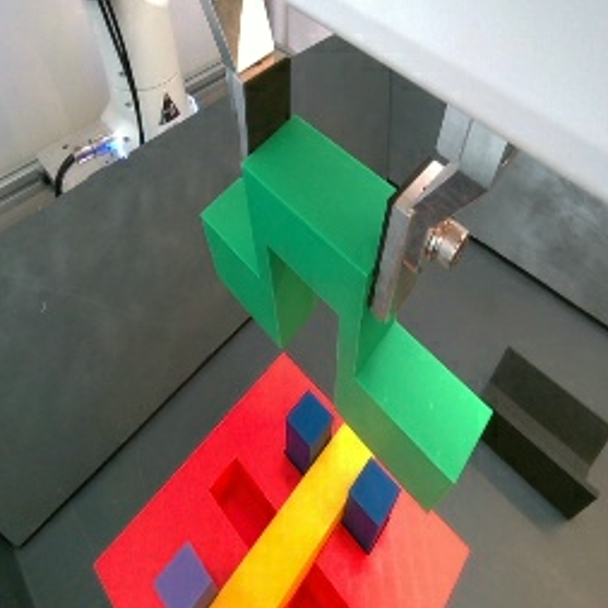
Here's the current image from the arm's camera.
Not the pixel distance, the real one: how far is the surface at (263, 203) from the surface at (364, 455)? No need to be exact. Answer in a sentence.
A straight line from the surface at (263, 203) to the surface at (364, 455) would be 23 cm long.

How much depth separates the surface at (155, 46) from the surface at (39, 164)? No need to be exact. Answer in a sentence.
The distance from the camera to the surface at (39, 164) exceeds that to the surface at (155, 46) by 21 cm.

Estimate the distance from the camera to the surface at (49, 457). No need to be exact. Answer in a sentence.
Relative to the camera, the surface at (49, 457) sits at a depth of 38 cm.

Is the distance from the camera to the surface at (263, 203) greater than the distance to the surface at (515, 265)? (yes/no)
No.

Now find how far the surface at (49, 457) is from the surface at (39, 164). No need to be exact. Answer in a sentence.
The surface at (39, 164) and the surface at (49, 457) are 53 cm apart.

